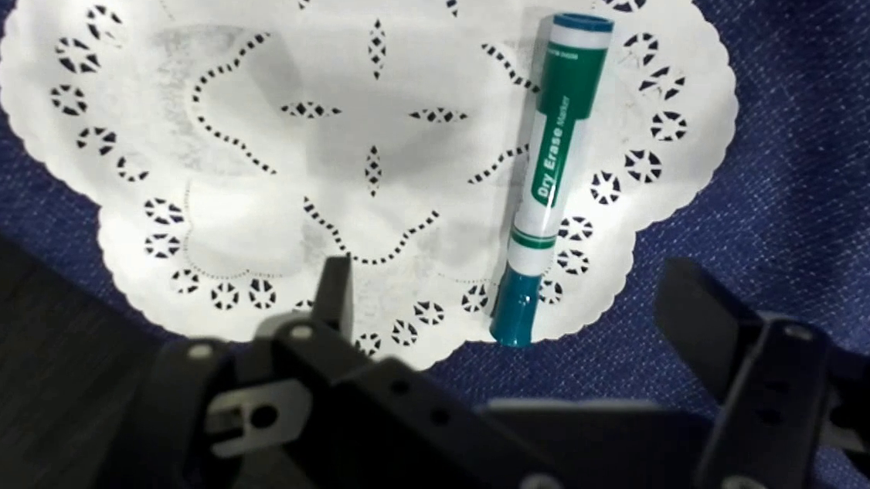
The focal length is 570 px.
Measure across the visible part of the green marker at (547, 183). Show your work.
Actual span: about 13.0 cm
Edges: (511, 345), (585, 15)
Apparent span = sqrt((585 - 511)^2 + (345 - 15)^2) = 338 px
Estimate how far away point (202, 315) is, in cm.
23.2
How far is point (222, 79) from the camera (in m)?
0.198
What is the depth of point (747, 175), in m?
0.222
